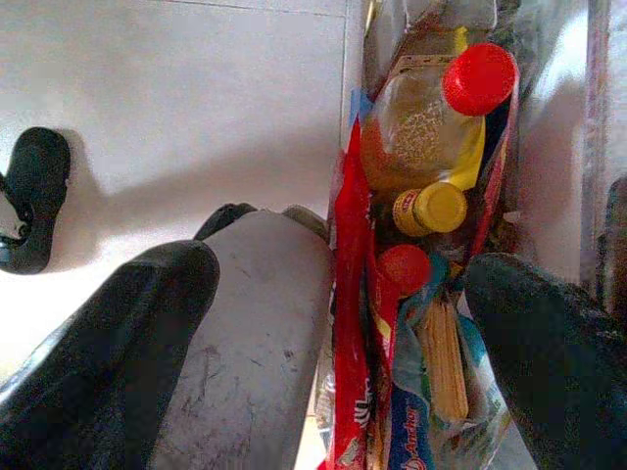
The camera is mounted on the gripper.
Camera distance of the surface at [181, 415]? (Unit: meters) 0.088 m
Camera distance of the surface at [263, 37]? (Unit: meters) 0.584 m
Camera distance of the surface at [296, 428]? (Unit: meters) 0.119 m
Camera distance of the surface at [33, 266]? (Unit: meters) 0.564 m
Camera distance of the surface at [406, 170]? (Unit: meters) 0.241 m
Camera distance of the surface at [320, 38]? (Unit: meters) 0.590 m
